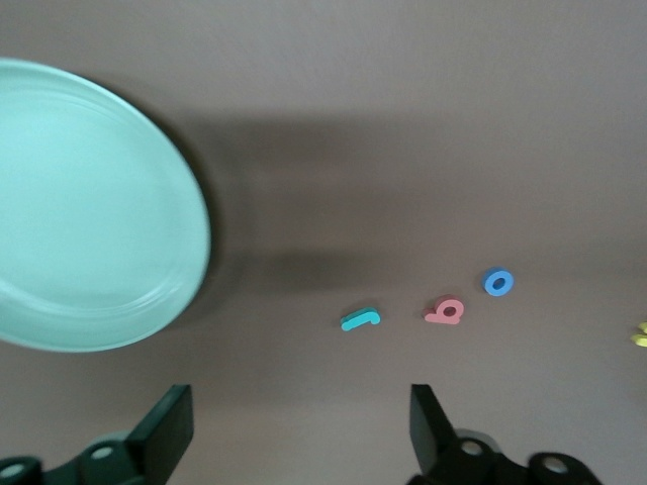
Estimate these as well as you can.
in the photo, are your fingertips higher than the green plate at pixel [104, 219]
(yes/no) no
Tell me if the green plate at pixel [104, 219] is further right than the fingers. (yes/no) no
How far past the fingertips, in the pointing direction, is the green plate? 11.7 centimeters
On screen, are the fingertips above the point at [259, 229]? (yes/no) no
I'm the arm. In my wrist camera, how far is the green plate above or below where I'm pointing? up by 7.1 centimeters
